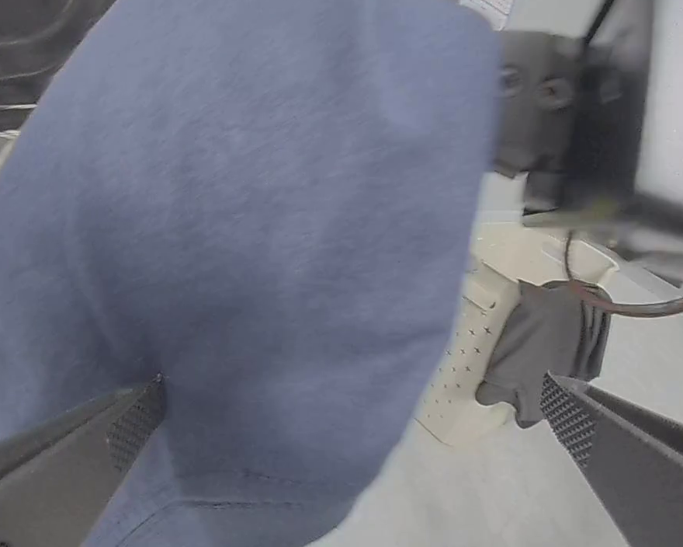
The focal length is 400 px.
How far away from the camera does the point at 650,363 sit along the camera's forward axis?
110.7 cm

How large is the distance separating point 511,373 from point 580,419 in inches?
19.84

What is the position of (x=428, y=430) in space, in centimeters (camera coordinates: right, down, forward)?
(15.4, 28.8, 71.9)

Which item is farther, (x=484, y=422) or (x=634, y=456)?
(x=484, y=422)

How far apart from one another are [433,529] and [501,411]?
0.247 meters

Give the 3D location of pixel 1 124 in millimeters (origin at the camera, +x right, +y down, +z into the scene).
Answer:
(-395, -150, 357)

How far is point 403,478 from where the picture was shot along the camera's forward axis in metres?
0.633

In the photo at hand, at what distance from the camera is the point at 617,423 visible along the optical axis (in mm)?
75

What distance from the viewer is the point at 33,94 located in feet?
1.162

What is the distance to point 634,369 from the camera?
106.2cm

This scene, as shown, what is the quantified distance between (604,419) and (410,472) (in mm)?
642

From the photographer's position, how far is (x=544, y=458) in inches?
28.38

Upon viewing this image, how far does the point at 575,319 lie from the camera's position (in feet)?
1.731

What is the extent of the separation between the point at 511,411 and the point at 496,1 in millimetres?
730

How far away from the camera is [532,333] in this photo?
0.523 m

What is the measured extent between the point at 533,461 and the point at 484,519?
0.184 meters

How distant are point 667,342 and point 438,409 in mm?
1186

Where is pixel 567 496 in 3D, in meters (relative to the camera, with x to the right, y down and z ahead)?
(0.400, 0.423, 0.649)

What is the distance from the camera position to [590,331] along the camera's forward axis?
0.622m
